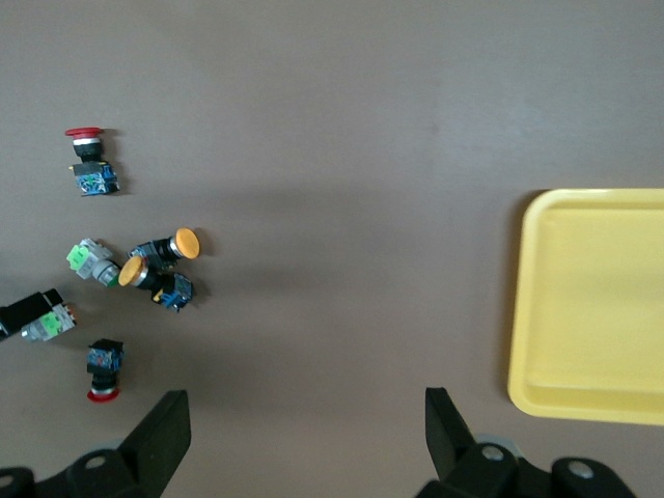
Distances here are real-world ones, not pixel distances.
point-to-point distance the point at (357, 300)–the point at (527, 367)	0.221 m.
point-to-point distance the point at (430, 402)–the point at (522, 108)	0.383 m.
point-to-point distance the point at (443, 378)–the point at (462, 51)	0.376 m.
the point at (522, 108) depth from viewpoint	0.421 m.
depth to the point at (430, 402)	0.142 m.
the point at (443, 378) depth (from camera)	0.498 m.
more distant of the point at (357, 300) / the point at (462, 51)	The point at (357, 300).
